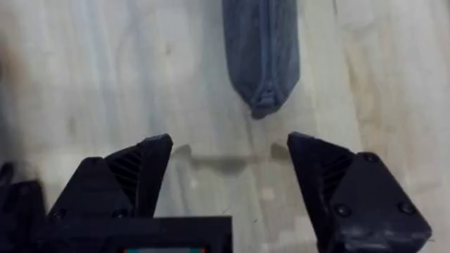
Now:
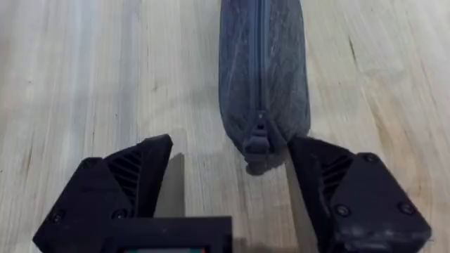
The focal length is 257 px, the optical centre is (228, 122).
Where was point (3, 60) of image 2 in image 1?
[12, 32]
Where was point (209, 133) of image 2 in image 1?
[220, 89]
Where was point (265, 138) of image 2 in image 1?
[272, 98]
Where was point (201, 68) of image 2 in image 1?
[205, 30]
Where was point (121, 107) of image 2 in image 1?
[141, 72]
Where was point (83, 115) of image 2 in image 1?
[109, 82]
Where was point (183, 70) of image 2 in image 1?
[190, 33]
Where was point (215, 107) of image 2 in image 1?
[222, 65]
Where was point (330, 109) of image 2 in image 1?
[315, 61]
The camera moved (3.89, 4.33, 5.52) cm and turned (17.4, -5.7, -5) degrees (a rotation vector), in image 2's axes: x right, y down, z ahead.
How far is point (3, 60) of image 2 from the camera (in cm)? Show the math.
Same point in image 1: (12, 32)
Lens distortion: small
With the camera's turn undone = (12, 32) rotated by (-17.4, 5.7, 5) degrees = (68, 102)
Parallax in x = 68 − 3 = 65 px
Pixels from centre = 68 − 228 = -160 px
Depth = (focal length × move right − pixels from centre × move ahead) / parallax = (257 × 3.89 − (-160) × 5.52) / 65 = (999.73 − (-883.2)) / 65 = 1882.93 / 65 = 29.0 cm
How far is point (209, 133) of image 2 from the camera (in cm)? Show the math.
Same point in image 1: (220, 89)
Lens distortion: small
With the camera's turn undone = (220, 89) rotated by (-17.4, 5.7, 5) degrees = (245, 168)
Parallax in x = 245 − 209 = 36 px
Pixels from centre = 245 − 228 = 17 px
Depth = (focal length × move right − pixels from centre × move ahead) / parallax = (257 × 3.89 − 17 × 5.52) / 36 = (999.73 − 93.84) / 36 = 905.89 / 36 = 25.2 cm
